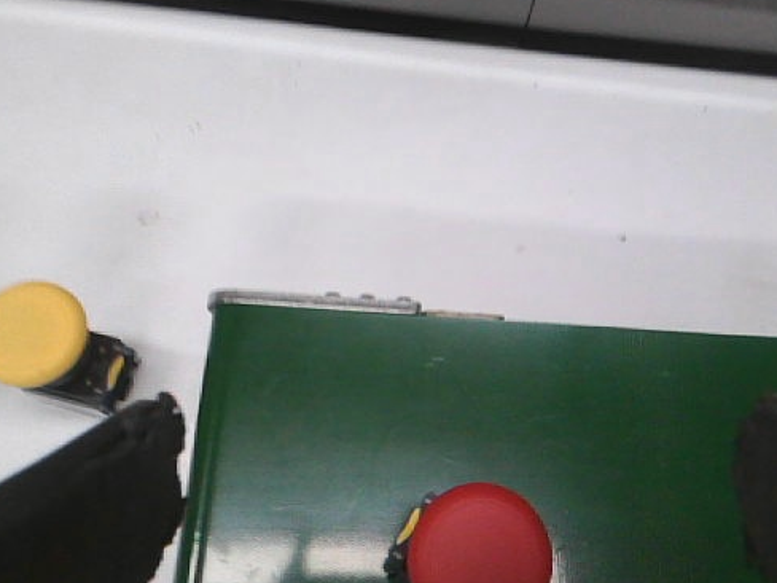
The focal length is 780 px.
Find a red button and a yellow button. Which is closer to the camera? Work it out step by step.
Red button: pixel (478, 558), depth ≈ 17.5 cm
Yellow button: pixel (29, 338), depth ≈ 26.9 cm
Compare the depths: 17.5 < 26.9
Closer: red button
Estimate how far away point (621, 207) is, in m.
0.401
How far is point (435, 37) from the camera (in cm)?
42.9
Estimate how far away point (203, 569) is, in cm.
25.8
